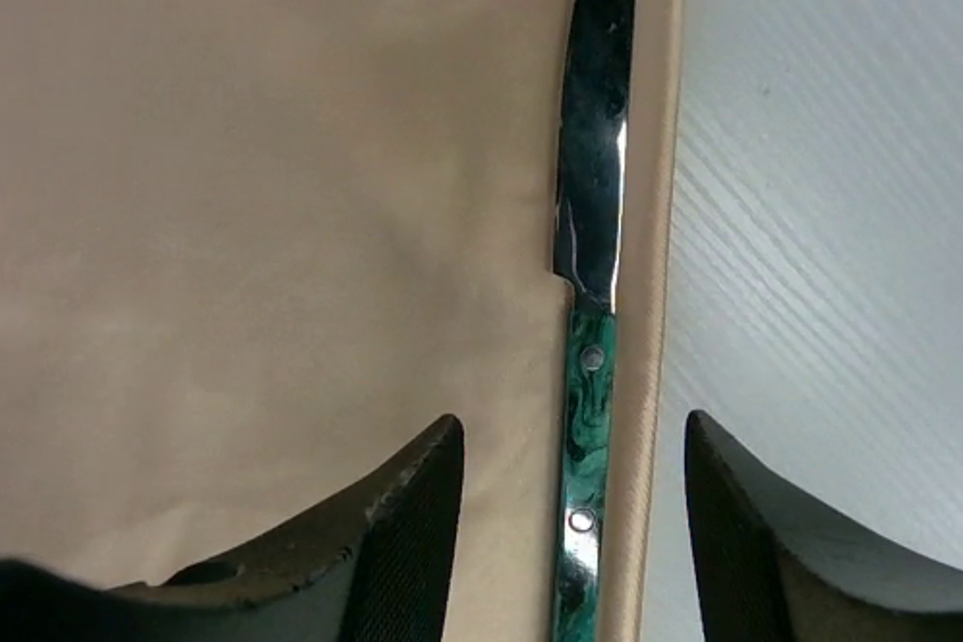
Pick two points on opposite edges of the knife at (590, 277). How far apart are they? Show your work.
Physical size ≈ 1.5 cm
Opposite edges: (560, 276), (616, 279)
Size in the image = √((616 − 560)² + (279 − 276)²) = 56 px
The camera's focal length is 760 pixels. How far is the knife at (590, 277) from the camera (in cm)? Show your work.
Distance = focal length × physical size ÷ size in the image = 760 × 1.5 ÷ 56 = 20.4 cm
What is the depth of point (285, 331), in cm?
19.4
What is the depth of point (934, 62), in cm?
20.5
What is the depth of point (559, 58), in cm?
19.0
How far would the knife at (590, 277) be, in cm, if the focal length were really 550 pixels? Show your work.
Distance = focal length × physical size ÷ size in the image = 550 × 1.5 ÷ 56 = 14.7 cm
